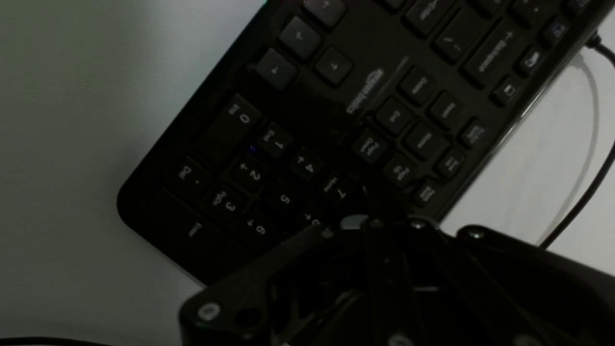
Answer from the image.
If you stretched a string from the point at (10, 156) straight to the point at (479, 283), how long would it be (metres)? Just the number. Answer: 0.205
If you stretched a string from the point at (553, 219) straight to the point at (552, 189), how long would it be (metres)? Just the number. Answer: 0.019
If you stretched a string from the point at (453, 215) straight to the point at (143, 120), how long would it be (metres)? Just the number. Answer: 0.175
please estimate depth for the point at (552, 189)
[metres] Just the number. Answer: 0.211
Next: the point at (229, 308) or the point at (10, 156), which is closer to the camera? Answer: point at (229, 308)
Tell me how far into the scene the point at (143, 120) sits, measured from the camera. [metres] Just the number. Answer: 0.174
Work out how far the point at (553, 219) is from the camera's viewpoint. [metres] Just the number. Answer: 0.214
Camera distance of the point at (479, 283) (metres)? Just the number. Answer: 0.089
